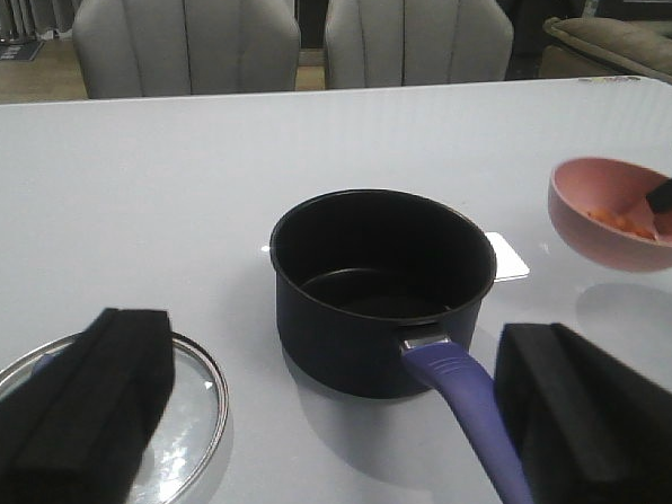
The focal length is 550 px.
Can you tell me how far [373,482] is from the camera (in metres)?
0.359

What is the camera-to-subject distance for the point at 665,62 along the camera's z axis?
4.537 feet

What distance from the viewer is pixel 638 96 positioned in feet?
3.203

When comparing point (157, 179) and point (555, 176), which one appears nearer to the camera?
point (555, 176)

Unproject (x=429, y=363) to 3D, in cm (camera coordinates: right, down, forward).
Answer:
(5.4, 6.4, 32.4)

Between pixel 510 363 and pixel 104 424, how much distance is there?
0.066 metres

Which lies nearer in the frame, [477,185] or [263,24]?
[477,185]

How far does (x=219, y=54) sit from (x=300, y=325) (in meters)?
1.009

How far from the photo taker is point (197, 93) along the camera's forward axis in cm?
128.3

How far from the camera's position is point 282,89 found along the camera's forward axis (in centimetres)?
123.5

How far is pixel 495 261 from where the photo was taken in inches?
15.87

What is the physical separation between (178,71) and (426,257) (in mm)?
961

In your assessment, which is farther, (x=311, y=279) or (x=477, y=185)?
(x=477, y=185)

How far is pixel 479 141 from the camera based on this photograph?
2.578 ft

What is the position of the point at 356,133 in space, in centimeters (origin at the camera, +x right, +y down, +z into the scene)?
(3.0, -17.0, 78.6)

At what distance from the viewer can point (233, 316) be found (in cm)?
47.1

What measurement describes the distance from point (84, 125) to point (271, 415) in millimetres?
554
